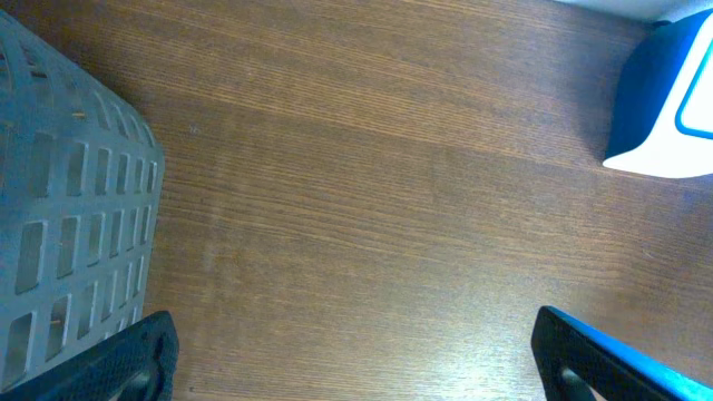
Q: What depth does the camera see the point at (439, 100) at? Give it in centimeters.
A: The depth is 32.7 centimeters.
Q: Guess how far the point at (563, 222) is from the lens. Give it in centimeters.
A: I'd say 33.9 centimeters.
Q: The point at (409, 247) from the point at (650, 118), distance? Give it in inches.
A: I get 8.7 inches.
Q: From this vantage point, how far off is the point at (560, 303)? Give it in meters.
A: Roughly 0.340 meters.
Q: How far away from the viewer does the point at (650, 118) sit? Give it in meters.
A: It's about 0.286 meters away.
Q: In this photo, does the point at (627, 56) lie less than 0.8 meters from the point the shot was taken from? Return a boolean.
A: true
